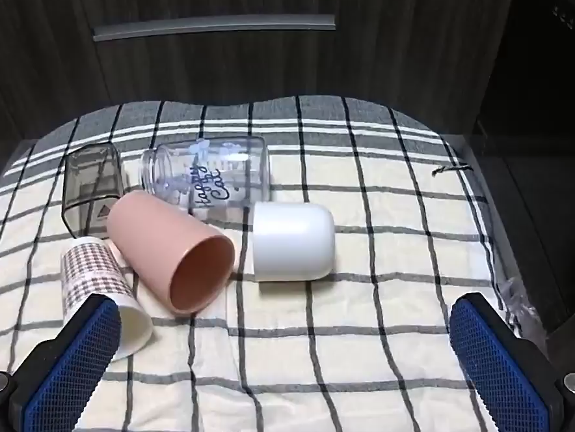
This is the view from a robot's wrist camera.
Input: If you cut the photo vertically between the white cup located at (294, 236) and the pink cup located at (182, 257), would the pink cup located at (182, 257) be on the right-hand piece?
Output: no
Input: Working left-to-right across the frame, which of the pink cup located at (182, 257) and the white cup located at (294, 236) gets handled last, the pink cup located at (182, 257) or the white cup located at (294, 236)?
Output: the white cup
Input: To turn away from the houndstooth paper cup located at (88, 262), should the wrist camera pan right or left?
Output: right
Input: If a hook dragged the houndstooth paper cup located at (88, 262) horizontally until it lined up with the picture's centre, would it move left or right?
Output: right
